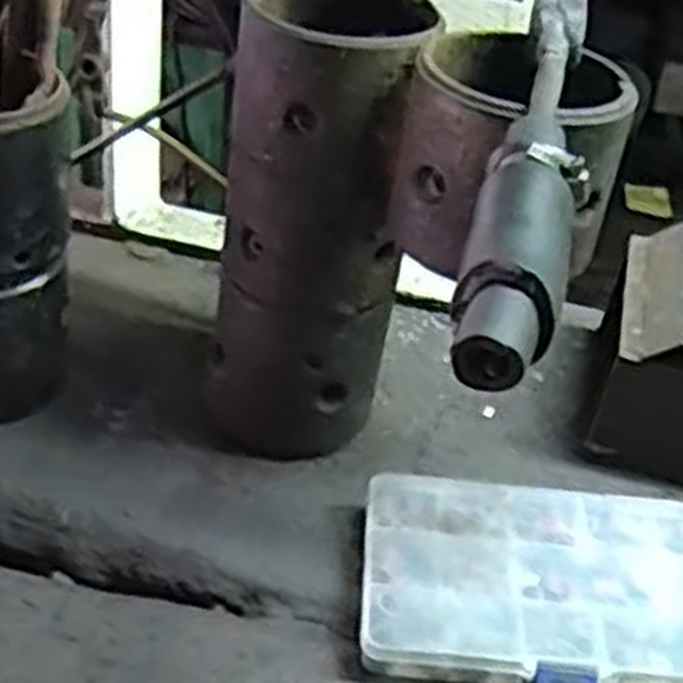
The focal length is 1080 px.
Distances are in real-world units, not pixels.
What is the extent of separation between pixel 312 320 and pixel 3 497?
178mm

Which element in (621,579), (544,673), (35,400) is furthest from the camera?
(35,400)

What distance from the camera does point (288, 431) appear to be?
557mm

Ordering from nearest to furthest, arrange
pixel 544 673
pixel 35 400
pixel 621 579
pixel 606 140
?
pixel 606 140
pixel 544 673
pixel 621 579
pixel 35 400

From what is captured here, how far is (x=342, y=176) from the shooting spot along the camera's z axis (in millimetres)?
469

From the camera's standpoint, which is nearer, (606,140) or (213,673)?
(606,140)

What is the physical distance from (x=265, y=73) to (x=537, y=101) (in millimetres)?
123

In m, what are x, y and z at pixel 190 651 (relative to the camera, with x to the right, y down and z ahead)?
(-0.066, 0.134, 0.473)

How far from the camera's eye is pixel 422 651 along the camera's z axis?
0.467 meters

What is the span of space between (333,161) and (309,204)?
0.024 m

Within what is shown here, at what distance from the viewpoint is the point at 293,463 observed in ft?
1.853

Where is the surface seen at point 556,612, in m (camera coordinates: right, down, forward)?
(0.095, 0.120, 0.487)

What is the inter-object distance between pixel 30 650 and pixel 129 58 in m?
0.344

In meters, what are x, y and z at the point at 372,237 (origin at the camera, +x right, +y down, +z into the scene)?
(0.014, -0.048, 0.500)

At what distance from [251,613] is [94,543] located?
83 mm

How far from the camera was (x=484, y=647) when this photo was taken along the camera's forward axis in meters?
0.471

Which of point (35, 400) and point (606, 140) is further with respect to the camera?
point (35, 400)

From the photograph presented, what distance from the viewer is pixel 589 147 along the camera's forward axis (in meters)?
0.406

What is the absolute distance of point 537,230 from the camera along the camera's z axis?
1.012 ft

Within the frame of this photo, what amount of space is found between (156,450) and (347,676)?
0.519 ft

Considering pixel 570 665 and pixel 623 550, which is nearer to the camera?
pixel 570 665

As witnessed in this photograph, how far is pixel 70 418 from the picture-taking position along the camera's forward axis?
22.65 inches

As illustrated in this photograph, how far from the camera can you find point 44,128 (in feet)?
1.576
